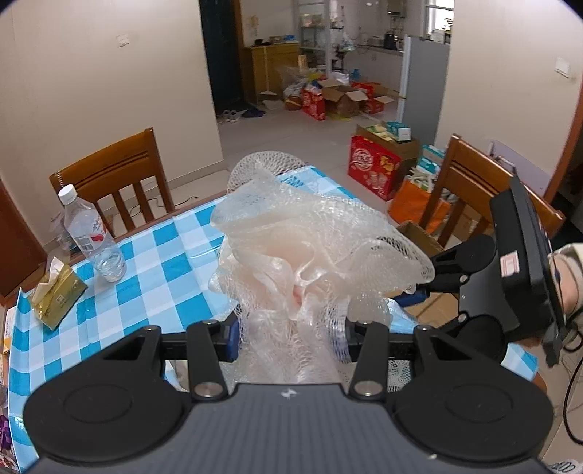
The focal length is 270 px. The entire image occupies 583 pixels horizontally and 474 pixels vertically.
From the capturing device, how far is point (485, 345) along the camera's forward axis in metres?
0.147

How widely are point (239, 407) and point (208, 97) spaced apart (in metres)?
2.148

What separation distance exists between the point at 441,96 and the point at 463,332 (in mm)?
2128

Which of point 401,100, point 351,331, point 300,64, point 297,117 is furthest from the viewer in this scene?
point 300,64

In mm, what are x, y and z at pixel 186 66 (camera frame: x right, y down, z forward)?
(-725, -1256, 1516)

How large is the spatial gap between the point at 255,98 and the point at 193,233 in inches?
137.43

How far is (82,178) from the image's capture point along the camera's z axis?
2.209 ft

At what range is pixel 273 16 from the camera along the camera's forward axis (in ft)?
9.421

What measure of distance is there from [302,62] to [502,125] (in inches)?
122.57

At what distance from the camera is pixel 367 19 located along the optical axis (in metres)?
3.344

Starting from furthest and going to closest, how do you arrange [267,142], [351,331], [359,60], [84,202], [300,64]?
[359,60] → [300,64] → [267,142] → [84,202] → [351,331]

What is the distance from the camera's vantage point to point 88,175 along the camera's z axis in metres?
0.684

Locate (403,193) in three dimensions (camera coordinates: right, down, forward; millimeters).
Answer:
(723, -326, 1587)

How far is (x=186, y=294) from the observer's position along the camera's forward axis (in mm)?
457

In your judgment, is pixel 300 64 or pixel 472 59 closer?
pixel 472 59

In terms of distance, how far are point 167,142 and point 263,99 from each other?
6.869 ft

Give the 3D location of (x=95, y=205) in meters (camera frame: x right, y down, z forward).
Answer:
(-0.655, -0.134, 0.745)

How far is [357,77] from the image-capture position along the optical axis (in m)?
3.843

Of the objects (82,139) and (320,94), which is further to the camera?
(320,94)

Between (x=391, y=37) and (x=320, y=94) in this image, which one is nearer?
(x=320, y=94)

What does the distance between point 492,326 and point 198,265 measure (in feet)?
1.564

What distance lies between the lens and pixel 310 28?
3054mm

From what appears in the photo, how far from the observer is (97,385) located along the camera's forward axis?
0.165 ft
